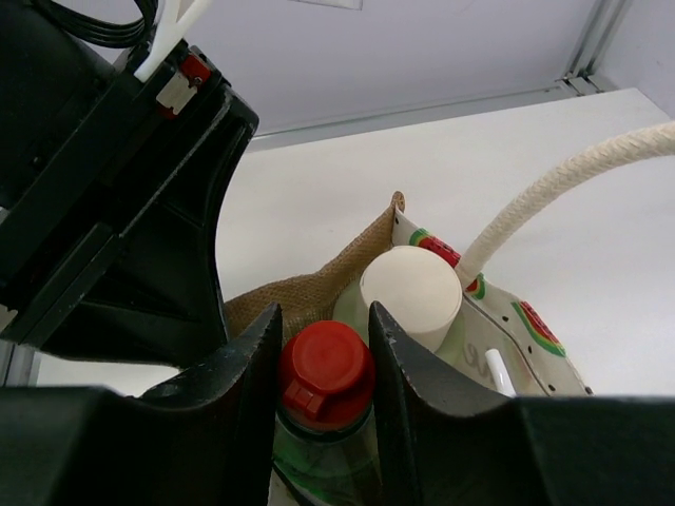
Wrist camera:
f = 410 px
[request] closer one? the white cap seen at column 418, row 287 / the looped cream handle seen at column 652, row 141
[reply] the looped cream handle
